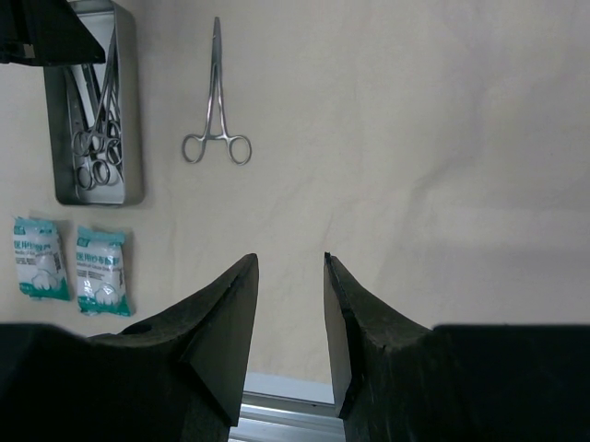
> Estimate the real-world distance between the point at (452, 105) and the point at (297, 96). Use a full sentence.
Going straight from the point at (452, 105) to the point at (297, 96) covers 14 cm.
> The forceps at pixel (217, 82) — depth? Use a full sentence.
The distance between the lens and the forceps at pixel (217, 82) is 35 cm.
